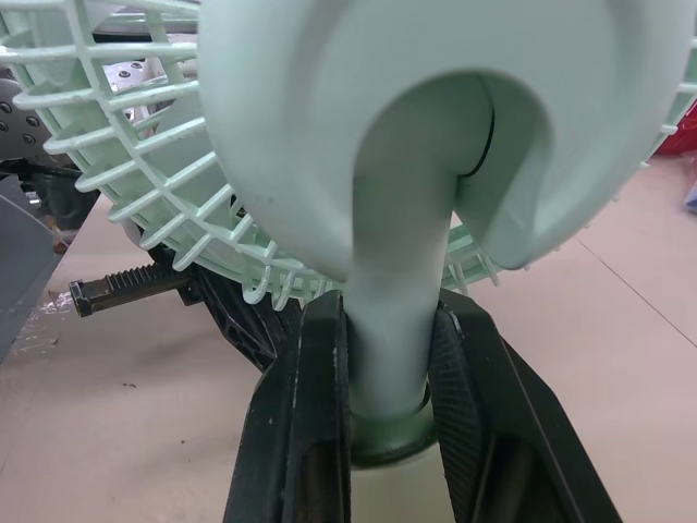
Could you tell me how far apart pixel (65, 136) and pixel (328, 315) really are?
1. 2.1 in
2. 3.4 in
1. 2.1 in

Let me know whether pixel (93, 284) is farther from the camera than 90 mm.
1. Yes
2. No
1. Yes

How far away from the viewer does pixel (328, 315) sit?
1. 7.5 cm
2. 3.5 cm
1. 7.5 cm

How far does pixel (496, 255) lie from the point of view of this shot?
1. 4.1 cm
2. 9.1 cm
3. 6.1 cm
3. 6.1 cm

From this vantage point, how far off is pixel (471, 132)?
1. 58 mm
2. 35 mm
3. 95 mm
1. 58 mm

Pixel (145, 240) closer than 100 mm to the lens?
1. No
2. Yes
2. Yes

